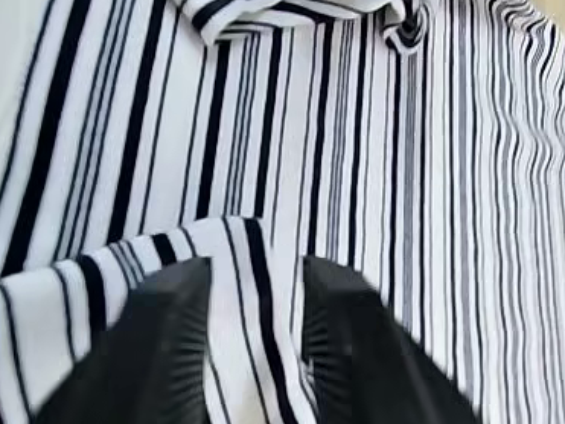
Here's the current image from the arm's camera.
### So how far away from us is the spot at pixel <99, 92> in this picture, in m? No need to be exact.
Somewhere near 0.11 meters.

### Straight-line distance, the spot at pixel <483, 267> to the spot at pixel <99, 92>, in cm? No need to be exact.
My estimate is 19 centimeters.

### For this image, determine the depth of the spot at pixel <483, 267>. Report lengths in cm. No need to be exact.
23 centimeters.

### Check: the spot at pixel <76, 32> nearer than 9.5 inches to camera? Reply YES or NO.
YES

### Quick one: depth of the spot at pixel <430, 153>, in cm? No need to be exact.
Estimated at 22 centimeters.

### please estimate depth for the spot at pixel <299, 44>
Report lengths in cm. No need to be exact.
The spot at pixel <299, 44> sits about 17 centimeters away.

